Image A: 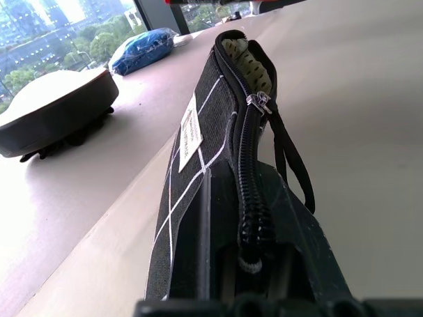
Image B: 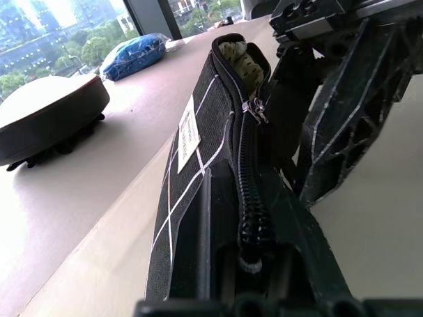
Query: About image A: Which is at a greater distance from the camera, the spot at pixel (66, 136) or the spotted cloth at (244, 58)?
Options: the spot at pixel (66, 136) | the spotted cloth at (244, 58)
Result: the spot at pixel (66, 136)
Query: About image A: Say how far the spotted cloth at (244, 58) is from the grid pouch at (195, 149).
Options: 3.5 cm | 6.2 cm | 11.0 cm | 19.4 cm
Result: 6.2 cm
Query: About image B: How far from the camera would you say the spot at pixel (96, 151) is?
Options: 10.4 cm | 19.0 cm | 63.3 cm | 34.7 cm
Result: 34.7 cm
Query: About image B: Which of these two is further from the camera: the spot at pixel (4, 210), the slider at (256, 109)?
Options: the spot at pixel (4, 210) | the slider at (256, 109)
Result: the spot at pixel (4, 210)
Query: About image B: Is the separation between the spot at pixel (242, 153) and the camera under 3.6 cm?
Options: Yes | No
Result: No
